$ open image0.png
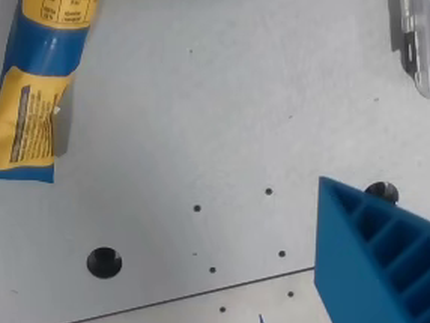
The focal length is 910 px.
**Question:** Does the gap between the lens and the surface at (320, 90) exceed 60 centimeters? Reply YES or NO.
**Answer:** NO

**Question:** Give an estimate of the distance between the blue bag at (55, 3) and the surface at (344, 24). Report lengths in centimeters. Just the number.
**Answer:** 13.5

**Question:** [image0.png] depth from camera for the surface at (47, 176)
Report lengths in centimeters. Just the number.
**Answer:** 41.6

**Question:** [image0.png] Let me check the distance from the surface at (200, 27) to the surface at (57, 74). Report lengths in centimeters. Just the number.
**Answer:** 7.2

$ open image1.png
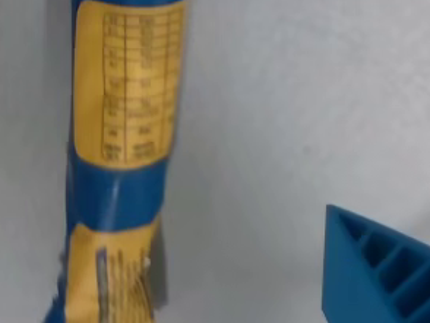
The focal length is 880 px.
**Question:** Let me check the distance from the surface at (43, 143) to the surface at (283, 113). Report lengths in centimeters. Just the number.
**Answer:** 8.2

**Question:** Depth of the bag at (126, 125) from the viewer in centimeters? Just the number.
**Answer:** 26.1

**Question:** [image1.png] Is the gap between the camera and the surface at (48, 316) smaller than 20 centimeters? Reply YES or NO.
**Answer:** NO

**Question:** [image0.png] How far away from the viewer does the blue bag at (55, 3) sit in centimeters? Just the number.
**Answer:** 36.8

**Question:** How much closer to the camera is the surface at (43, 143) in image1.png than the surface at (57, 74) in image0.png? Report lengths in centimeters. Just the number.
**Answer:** 8.4

